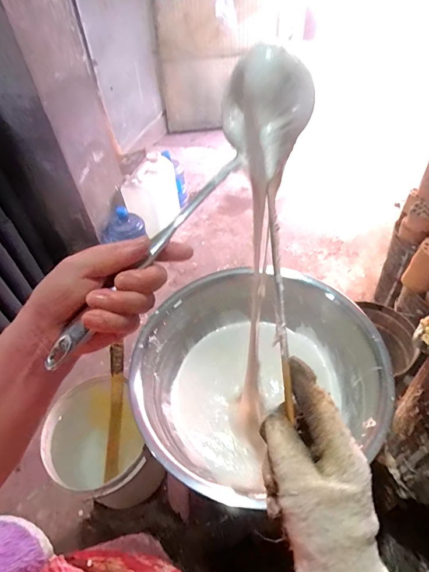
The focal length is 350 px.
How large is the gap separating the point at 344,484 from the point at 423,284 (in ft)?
4.045

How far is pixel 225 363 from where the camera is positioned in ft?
3.208

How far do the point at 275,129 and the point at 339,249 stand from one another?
2.042 m

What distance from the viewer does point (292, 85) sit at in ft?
1.112

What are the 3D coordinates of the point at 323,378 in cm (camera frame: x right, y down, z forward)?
(29.8, 25.4, 95.7)

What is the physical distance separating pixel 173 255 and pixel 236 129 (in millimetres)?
172

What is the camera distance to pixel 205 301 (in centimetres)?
98.9

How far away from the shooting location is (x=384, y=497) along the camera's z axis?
1.014 meters

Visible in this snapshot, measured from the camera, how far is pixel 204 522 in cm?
122.0

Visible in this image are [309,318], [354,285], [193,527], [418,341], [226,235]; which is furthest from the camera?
[226,235]

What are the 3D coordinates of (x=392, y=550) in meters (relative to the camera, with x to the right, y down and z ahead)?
(0.585, 0.869, 1.152)

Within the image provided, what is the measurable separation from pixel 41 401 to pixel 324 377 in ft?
2.637

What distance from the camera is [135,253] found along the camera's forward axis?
291 millimetres

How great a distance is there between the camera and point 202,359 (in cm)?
98.8

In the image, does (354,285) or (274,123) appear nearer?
(274,123)

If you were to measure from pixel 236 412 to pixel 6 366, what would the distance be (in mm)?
688

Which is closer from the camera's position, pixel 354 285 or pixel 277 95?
pixel 277 95

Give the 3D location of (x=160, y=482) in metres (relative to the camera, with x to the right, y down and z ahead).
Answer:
(-0.145, 0.529, 0.942)

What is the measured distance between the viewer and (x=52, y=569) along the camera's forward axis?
0.811 ft

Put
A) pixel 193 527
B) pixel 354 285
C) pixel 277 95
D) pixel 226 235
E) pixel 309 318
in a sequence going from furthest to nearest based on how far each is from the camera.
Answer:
pixel 226 235, pixel 354 285, pixel 193 527, pixel 309 318, pixel 277 95

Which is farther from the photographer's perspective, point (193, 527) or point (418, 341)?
point (193, 527)

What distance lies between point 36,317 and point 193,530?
1.255 metres

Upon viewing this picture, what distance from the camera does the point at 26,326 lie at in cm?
28.2
